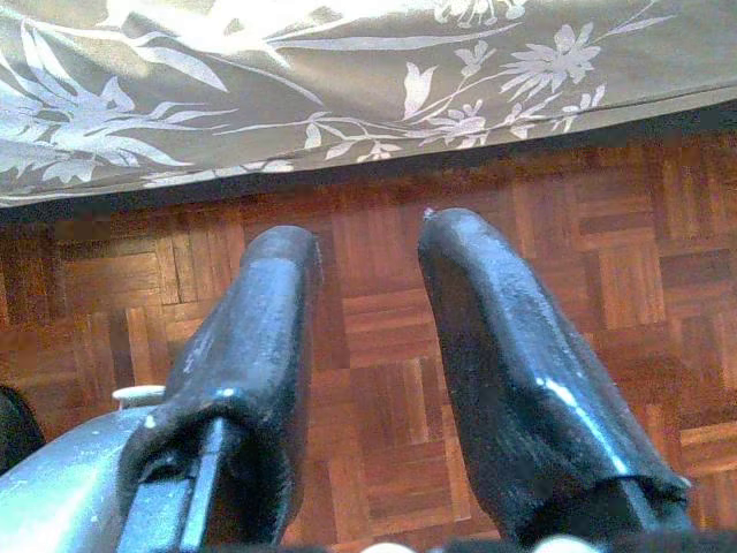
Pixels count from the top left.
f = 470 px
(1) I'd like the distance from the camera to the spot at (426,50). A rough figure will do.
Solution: 344 mm
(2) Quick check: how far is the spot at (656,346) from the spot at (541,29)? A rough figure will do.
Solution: 627 mm
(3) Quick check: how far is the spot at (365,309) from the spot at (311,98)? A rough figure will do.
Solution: 404 mm
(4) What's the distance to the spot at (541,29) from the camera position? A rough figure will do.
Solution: 349 mm
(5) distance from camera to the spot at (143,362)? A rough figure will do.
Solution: 682 mm
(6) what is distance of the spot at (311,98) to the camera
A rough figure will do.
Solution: 369 mm
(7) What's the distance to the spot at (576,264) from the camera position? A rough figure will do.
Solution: 753 mm
